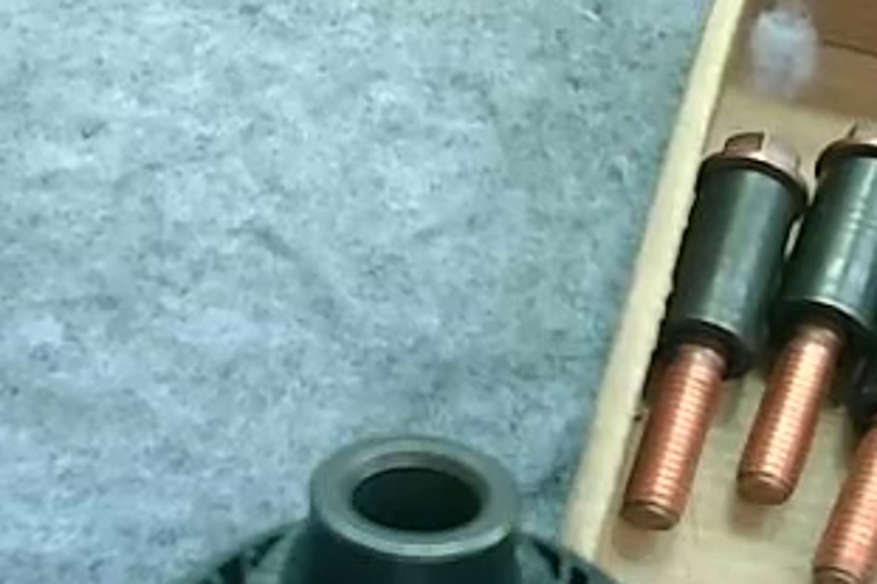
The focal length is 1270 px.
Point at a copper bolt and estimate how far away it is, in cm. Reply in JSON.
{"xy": [689, 382], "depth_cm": 20.5}
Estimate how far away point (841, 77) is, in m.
0.259
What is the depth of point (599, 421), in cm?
15.6
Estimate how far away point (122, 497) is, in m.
0.202
